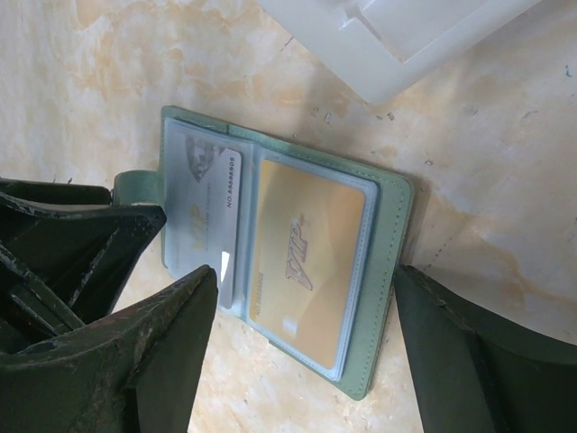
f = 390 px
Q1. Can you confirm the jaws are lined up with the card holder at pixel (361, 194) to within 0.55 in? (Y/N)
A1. N

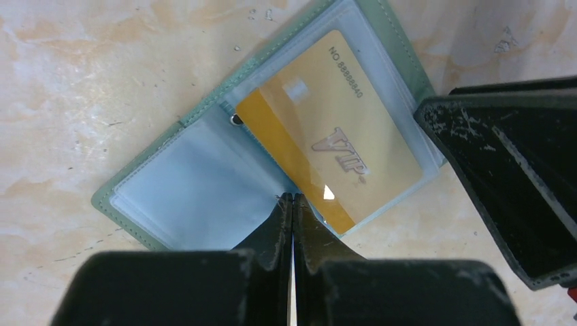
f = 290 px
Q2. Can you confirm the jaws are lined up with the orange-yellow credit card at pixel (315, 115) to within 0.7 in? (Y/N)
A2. N

